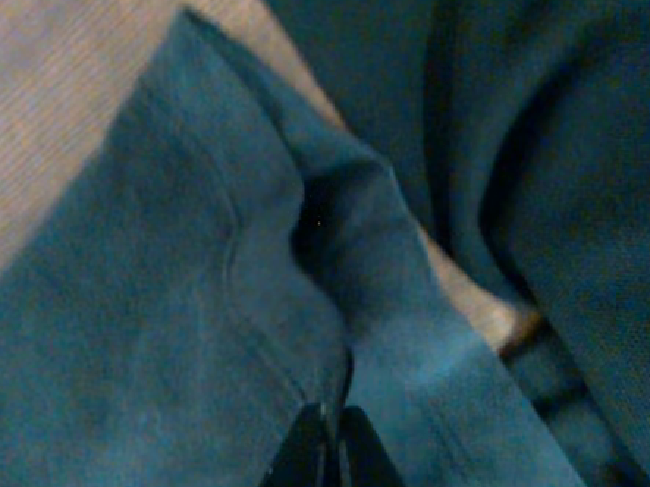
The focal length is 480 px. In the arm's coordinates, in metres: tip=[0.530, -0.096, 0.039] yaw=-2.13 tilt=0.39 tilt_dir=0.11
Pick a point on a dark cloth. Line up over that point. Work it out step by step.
Dark cloth: pixel (580, 118)
Spot straight below the gripper: (363, 367)
Offset right in the image ≈ 0.050 m
Offset up in the image ≈ 0.064 m
Image right, in the arm's axes = (cos(yaw), sin(yaw)) = (cos(-2.13), sin(-2.13)) = (-0.531, -0.848)
Image up, in the arm's axes = (-sin(yaw), cos(yaw)) = (0.848, -0.531)
Move = offset right × image right + offset up × image up = 0.050 × (-0.531, -0.848) + 0.064 × (0.848, -0.531) = (0.028, -0.076) m
New position = tip + move = (0.530, -0.096) + (0.028, -0.076) = (0.558, -0.172) m
Length of the move = √(0.028² + (-0.076)²) = 0.081 m
Lined up before moving (within 0.02 m)? 0.081 ≥ 0.02, so no
